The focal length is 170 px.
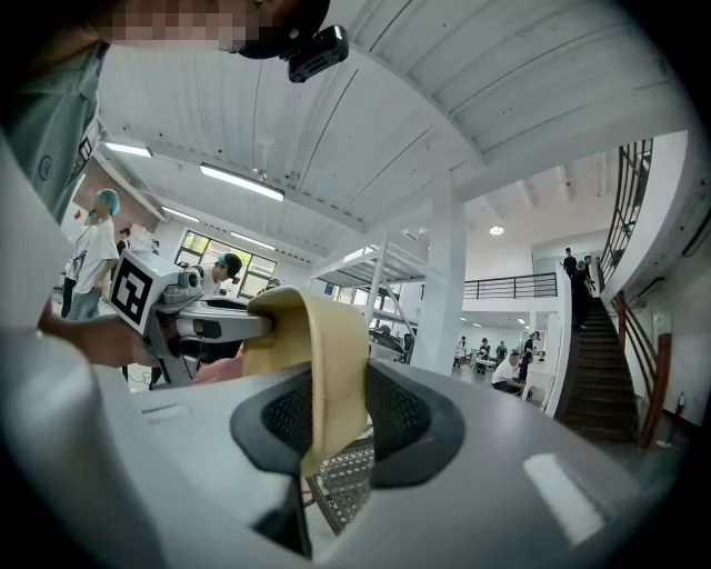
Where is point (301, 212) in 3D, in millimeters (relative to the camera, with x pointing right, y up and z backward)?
(-956, 1232, -2875)

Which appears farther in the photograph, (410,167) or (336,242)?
(336,242)

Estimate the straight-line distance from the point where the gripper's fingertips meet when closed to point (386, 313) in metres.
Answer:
1.110

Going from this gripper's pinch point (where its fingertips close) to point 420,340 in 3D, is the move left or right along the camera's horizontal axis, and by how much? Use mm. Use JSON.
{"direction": "right", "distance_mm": 491}

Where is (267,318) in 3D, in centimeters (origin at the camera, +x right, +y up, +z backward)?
(-8.7, -3.9, -15.6)

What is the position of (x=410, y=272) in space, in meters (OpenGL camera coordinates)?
(0.518, 0.067, -1.491)

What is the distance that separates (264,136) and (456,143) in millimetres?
1702

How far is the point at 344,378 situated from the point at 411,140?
175.4cm

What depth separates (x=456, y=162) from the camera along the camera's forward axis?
1.232 metres

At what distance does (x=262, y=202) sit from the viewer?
274.1 centimetres

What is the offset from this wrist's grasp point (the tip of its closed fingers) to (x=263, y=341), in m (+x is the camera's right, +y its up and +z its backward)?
(-0.087, -0.011, -0.051)

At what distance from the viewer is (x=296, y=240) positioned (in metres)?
4.072

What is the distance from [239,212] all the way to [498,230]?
7.207m

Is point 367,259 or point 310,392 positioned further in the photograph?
point 367,259

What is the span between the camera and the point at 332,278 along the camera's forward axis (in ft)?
8.112

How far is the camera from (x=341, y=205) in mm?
2366

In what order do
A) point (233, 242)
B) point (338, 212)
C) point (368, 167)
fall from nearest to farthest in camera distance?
1. point (368, 167)
2. point (338, 212)
3. point (233, 242)

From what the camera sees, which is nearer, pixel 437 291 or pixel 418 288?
pixel 437 291

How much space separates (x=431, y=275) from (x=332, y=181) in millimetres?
1631

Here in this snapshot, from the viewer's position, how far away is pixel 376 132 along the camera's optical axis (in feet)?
3.912

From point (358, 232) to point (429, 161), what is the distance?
152.6 centimetres

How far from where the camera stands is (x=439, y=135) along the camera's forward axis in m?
1.038

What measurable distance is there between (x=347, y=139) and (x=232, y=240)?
526.2 centimetres

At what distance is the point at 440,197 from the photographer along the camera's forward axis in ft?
4.478

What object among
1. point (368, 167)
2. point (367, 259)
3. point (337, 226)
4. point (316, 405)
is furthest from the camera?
point (337, 226)

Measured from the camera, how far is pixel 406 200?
1.893 meters

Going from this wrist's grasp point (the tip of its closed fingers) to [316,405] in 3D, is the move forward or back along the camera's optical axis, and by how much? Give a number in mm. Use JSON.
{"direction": "back", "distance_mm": 27}
